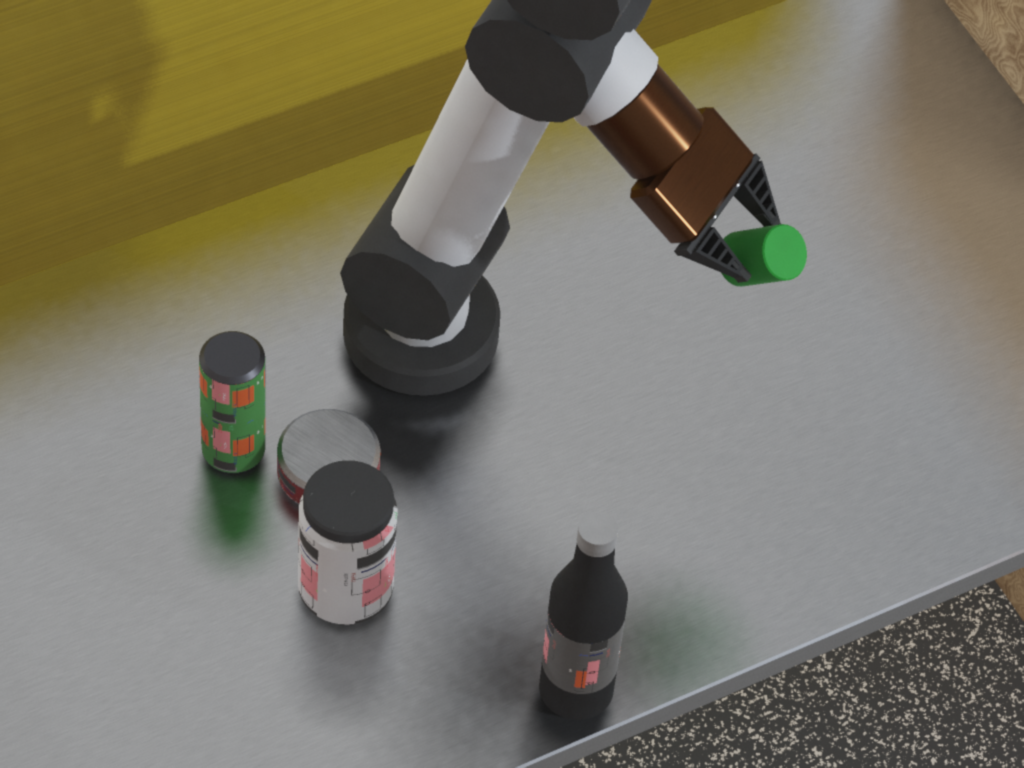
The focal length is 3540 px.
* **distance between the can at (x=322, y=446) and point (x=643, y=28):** 0.75 m
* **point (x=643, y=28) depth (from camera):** 3.47 m
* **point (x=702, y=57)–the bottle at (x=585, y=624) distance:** 0.72 m
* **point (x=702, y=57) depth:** 3.23 m
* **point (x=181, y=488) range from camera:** 2.92 m
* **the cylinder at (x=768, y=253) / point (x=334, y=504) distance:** 0.39 m
